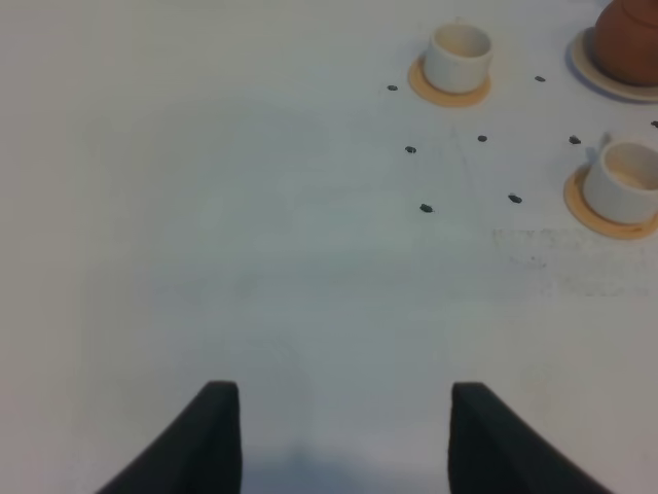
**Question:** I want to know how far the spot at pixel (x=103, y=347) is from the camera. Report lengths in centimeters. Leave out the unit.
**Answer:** 33.9

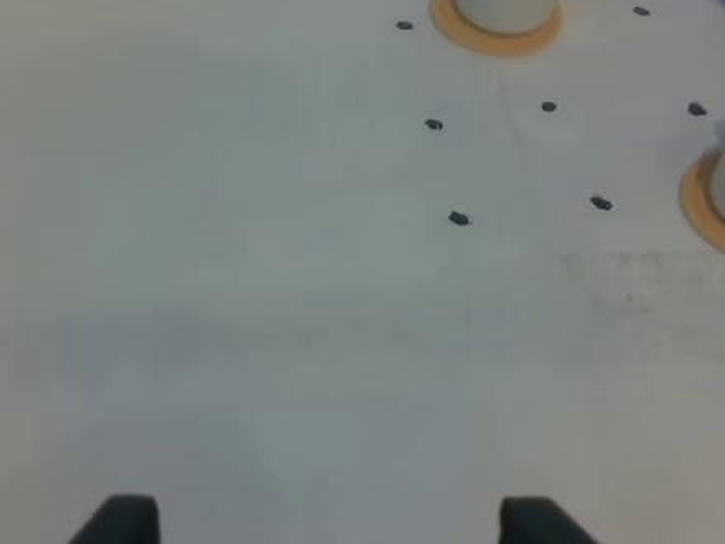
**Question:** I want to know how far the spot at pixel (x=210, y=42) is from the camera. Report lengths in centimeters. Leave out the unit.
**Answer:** 47.8

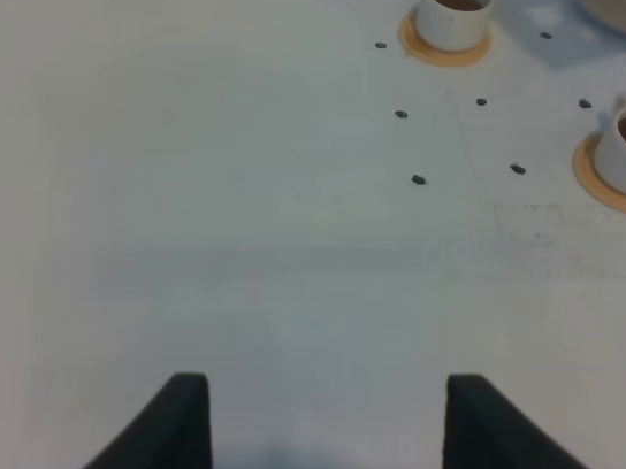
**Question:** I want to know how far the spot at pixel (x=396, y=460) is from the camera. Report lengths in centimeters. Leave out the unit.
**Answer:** 30.4

